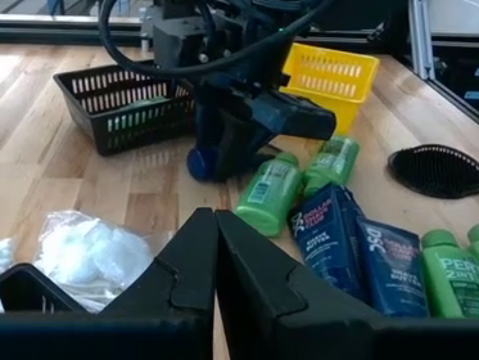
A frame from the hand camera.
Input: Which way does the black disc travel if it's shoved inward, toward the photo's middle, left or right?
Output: Left
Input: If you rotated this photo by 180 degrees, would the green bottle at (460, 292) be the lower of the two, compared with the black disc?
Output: No
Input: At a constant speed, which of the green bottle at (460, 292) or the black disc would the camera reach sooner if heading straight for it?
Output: The green bottle
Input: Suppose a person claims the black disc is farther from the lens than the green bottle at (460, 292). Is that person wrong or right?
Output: Right
